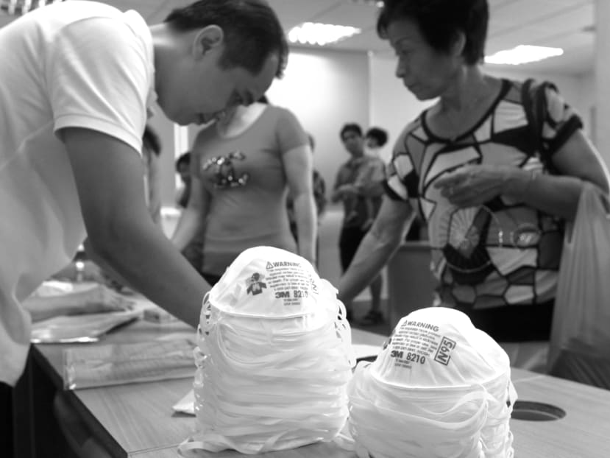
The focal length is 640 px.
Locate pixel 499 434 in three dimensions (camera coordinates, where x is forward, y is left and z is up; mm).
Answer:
(536, -164, -173)

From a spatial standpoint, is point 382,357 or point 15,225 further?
point 15,225

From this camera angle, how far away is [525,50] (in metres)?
6.79

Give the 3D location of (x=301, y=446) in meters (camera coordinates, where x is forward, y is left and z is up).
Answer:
(0.62, 0.00, -0.21)

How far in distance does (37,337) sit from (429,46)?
3.29 ft

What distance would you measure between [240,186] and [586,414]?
1.33m

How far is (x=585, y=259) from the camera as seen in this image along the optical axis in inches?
46.5

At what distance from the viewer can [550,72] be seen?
26.5ft

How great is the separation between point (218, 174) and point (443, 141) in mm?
768

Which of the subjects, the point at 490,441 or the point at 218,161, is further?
the point at 218,161

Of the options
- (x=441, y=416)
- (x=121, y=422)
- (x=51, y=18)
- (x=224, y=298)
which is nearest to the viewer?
(x=441, y=416)

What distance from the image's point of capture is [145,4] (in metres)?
4.57

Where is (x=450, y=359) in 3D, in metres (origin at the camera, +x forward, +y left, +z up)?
(0.52, -0.12, -0.11)

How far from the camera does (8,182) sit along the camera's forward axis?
951 mm

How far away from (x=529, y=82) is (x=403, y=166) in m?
0.33

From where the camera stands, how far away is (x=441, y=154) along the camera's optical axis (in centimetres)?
140

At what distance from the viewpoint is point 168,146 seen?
5.90m

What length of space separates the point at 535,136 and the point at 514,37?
5390mm

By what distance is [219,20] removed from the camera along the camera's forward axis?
1080 millimetres

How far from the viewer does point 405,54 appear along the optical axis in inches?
53.7

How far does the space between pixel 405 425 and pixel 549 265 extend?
89 cm

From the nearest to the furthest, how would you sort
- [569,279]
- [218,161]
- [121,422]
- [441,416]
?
[441,416] → [121,422] → [569,279] → [218,161]

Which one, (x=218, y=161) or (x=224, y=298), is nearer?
(x=224, y=298)
